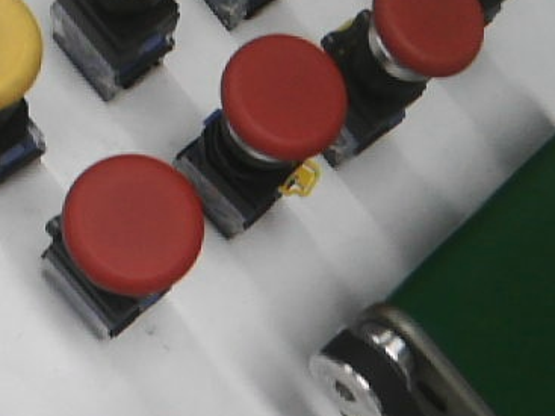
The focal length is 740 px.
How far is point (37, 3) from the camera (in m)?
0.280
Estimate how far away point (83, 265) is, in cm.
19.2
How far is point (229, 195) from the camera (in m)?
0.255
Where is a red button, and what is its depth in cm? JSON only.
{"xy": [285, 93], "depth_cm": 21.3}
